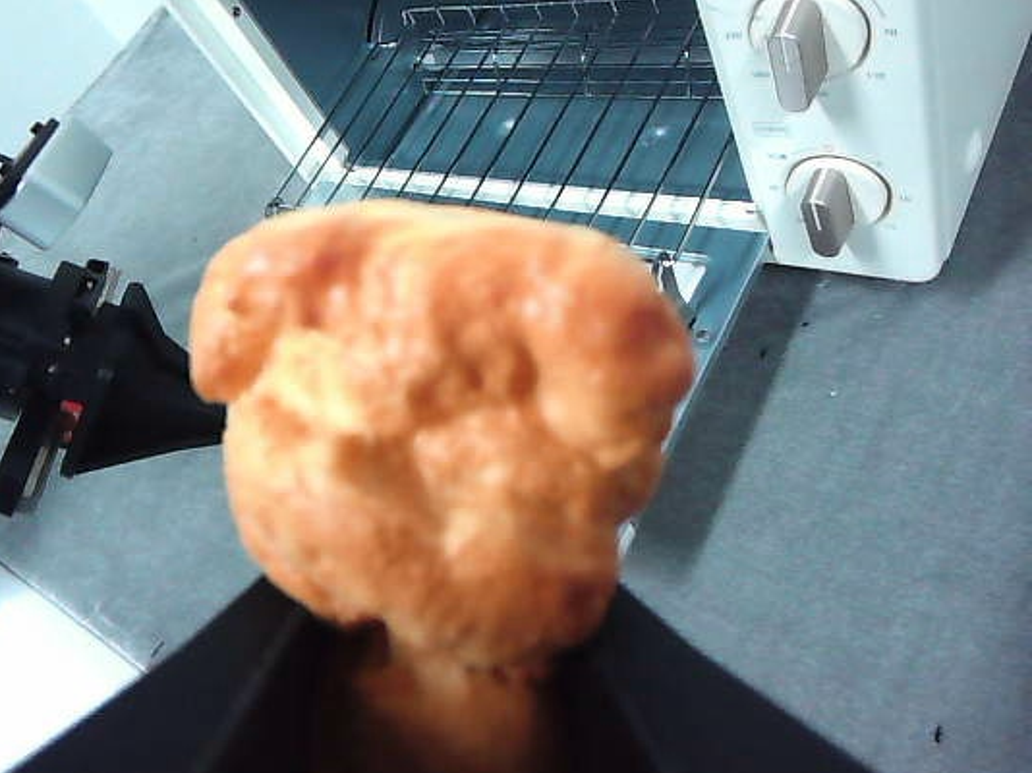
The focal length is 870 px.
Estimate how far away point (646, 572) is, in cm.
35.6
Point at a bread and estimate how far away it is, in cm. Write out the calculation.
Location: (445, 426)
Edge pixels: (192, 358), (618, 529)
Apparent size = √((618 − 192)² + (529 − 358)²) = 459 px
True size ≈ 4.4 cm
Distance = focal length × true size ÷ apparent size = 870 × 4.4 ÷ 459 = 8.3 cm
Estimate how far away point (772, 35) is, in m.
0.263
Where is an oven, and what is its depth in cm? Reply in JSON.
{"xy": [625, 87], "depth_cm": 51.6}
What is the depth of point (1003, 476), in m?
0.316
